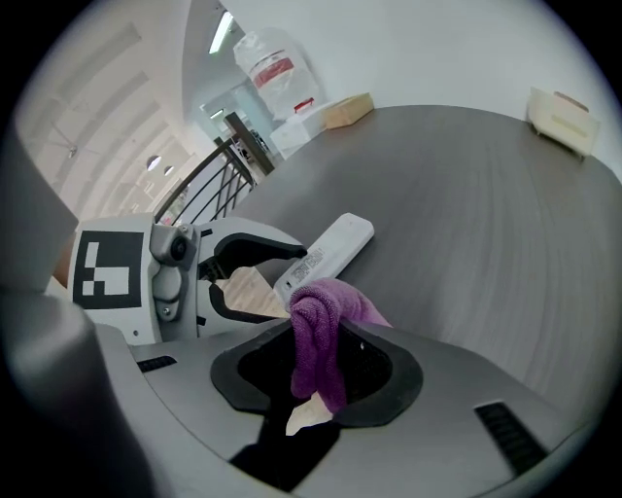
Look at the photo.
Operator: What depth would a depth sensor at the camera report for pixel (x=372, y=241) (centimetres)?
Robot: 16.0 cm
Operator: Which of pixel (x=216, y=128) and the bunched purple fleecy cloth @ (x=336, y=296) is the camera farther from?
Robot: pixel (x=216, y=128)
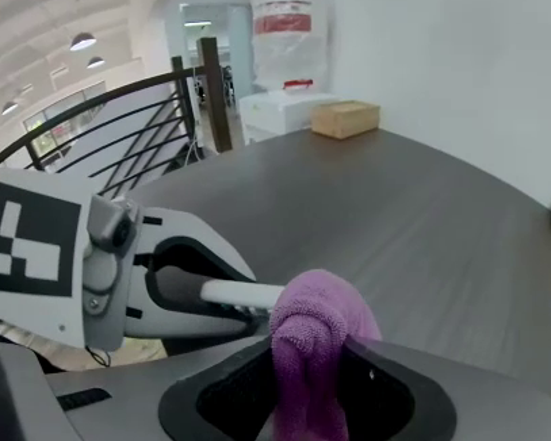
Operator: What depth would a depth sensor at the camera report for the bunched purple cloth @ (x=312, y=346) (centimetres)?
Robot: 8.2 cm
Operator: Which of the remote @ (x=234, y=291) and pixel (x=299, y=213) is the camera farther from?
Robot: pixel (x=299, y=213)
